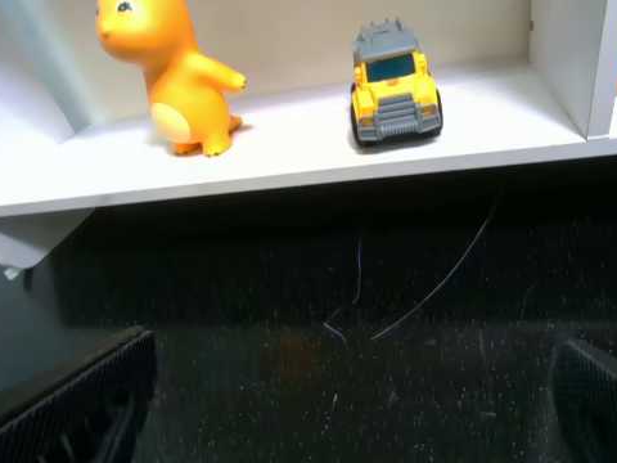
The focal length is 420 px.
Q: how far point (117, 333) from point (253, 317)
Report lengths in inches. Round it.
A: approx. 5 inches
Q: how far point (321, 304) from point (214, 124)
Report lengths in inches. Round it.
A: approx. 7 inches
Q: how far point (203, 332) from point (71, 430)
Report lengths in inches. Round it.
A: approx. 10 inches
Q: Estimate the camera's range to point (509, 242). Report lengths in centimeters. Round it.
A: approx. 32 centimeters
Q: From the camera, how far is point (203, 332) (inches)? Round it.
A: approx. 13 inches
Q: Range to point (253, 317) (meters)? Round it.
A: approx. 0.33 meters
